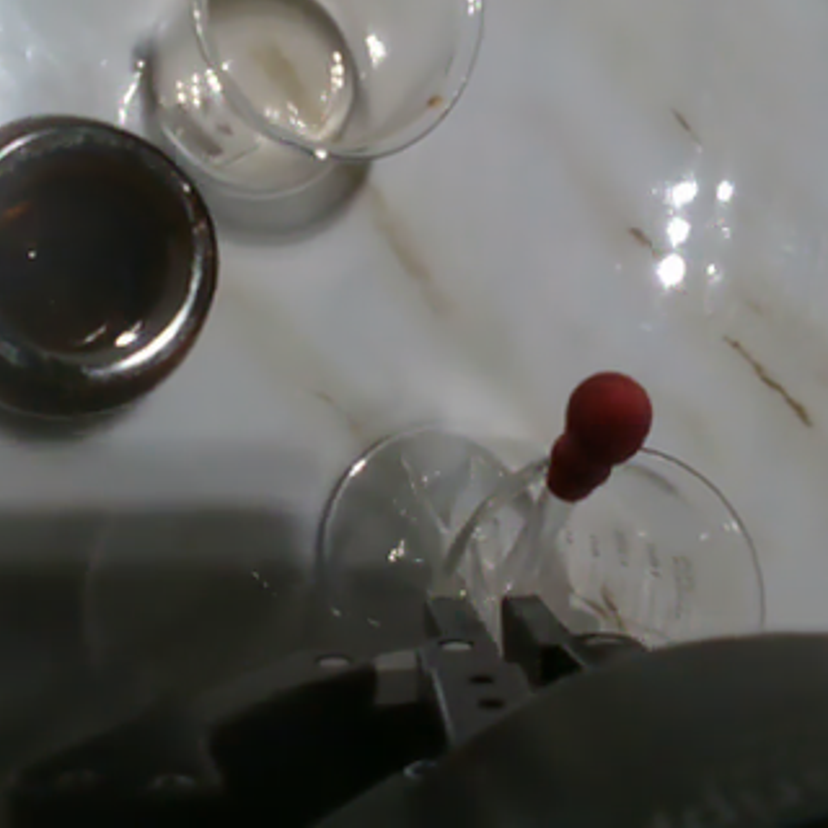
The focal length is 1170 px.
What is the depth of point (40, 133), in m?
0.190
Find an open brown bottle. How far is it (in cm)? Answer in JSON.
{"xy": [65, 260], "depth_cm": 19.4}
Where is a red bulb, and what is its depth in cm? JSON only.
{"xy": [601, 428], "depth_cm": 18.5}
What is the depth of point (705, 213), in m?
0.330
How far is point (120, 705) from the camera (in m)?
0.293
